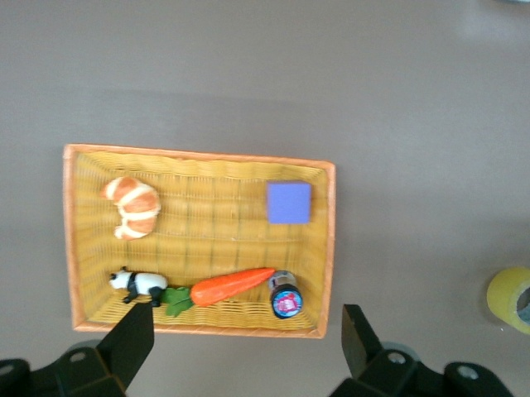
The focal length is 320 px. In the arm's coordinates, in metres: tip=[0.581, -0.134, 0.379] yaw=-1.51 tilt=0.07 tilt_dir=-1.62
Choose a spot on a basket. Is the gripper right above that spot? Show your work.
Basket: at (212, 231)
Where the gripper would land: (245, 217)
Error right in the picture: about -0.056 m
Error up in the picture: about -0.022 m
Picture right, in the arm's axes = (cos(yaw), sin(yaw)) = (cos(-1.51), sin(-1.51)) = (0.061, -0.998)
Picture up, in the arm's axes = (-sin(yaw), cos(yaw)) = (0.998, 0.061)
Move = error right * picture right + error up * picture up = -0.056 * (0.061, -0.998) + (-0.022) * (0.998, 0.061) = (-0.025, 0.055) m
New position = tip + move = (0.581, -0.134) + (-0.025, 0.055) = (0.556, -0.079) m
Distance to move = sqrt((-0.025)^2 + 0.055^2) = 0.060 m
Lined up (within 0.02 m)? 0.060 >= 0.02, so no
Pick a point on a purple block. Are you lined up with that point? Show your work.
Purple block: at (287, 196)
Where the gripper would land: (245, 217)
Error right in the picture: about 0.064 m
Error up in the picture: about 0.039 m
Picture right, in the arm's axes = (cos(yaw), sin(yaw)) = (cos(-1.51), sin(-1.51)) = (0.061, -0.998)
Picture up, in the arm's axes = (-sin(yaw), cos(yaw)) = (0.998, 0.061)
Move = error right * picture right + error up * picture up = 0.064 * (0.061, -0.998) + 0.039 * (0.998, 0.061) = (0.043, -0.061) m
New position = tip + move = (0.581, -0.134) + (0.043, -0.061) = (0.624, -0.195) m
Distance to move = sqrt(0.043^2 + (-0.061)^2) = 0.075 m
Lined up (within 0.02 m)? 0.075 >= 0.02, so no
